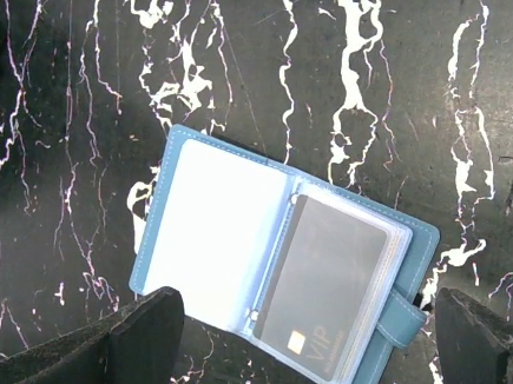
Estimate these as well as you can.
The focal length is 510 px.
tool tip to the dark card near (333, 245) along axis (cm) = 8.2
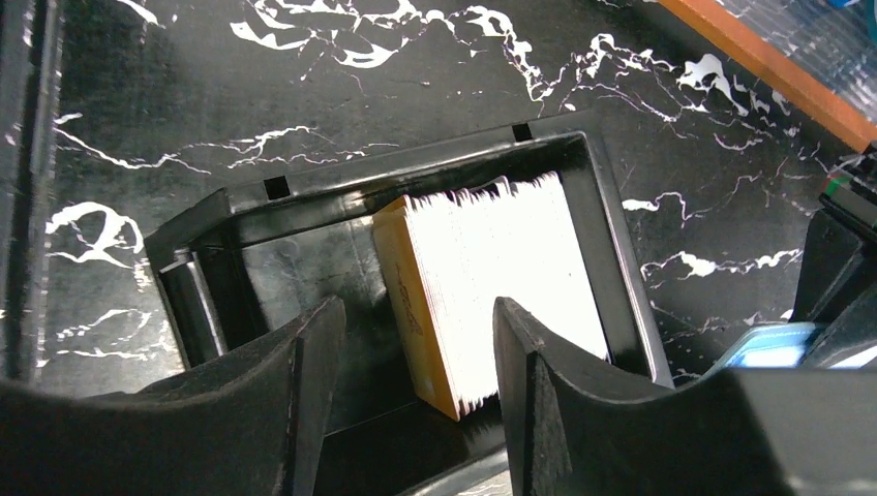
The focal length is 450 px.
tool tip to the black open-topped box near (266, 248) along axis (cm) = 5.8
